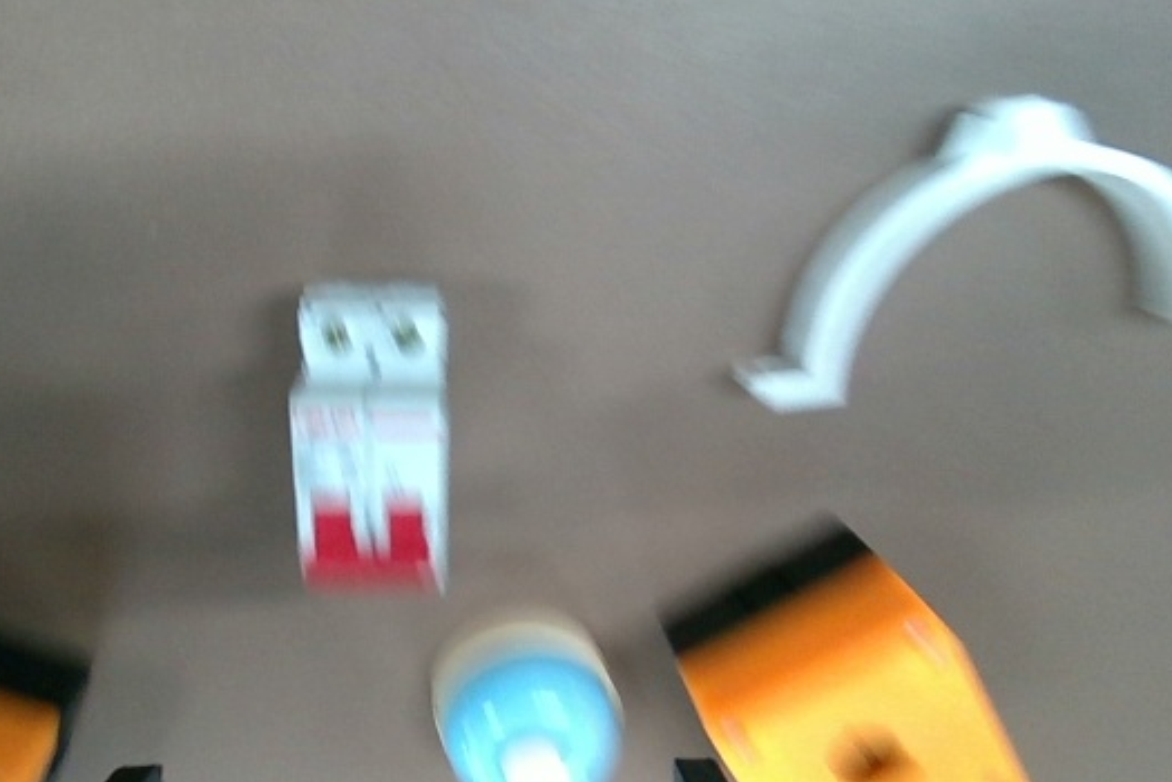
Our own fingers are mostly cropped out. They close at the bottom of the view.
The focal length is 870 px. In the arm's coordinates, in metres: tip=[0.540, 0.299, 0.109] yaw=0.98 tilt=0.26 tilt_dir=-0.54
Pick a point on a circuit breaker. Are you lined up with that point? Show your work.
Circuit breaker: at (369, 394)
Where the gripper would land: (432, 504)
Offset right in the image: about -0.013 m
Offset up in the image: about 0.055 m
Image right, in the arm's axes = (cos(yaw), sin(yaw)) = (cos(0.98), sin(0.98)) = (0.557, 0.830)
Image up, in the arm's axes = (-sin(yaw), cos(yaw)) = (-0.830, 0.557)
Move = offset right * image right + offset up * image up = -0.013 * (0.557, 0.830) + 0.055 * (-0.830, 0.557) = (-0.053, 0.020) m
New position = tip + move = (0.540, 0.299) + (-0.053, 0.020) = (0.487, 0.319) m
Distance to move = sqrt((-0.053)^2 + 0.020^2) = 0.057 m
Lined up (within 0.02 m)? 0.057 >= 0.02, so no
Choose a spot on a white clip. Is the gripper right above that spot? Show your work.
White clip: at (1014, 141)
Where the gripper would land: (432, 504)
Offset right in the image: about 0.161 m
Offset up in the image: about 0.110 m
Image right, in the arm's axes = (cos(yaw), sin(yaw)) = (cos(0.98), sin(0.98)) = (0.557, 0.830)
Image up, in the arm's axes = (-sin(yaw), cos(yaw)) = (-0.830, 0.557)
Move = offset right * image right + offset up * image up = 0.161 * (0.557, 0.830) + 0.110 * (-0.830, 0.557) = (-0.002, 0.195) m
New position = tip + move = (0.540, 0.299) + (-0.002, 0.195) = (0.538, 0.494) m
Distance to move = sqrt((-0.002)^2 + 0.195^2) = 0.195 m
Lined up (within 0.02 m)? 0.195 >= 0.02, so no
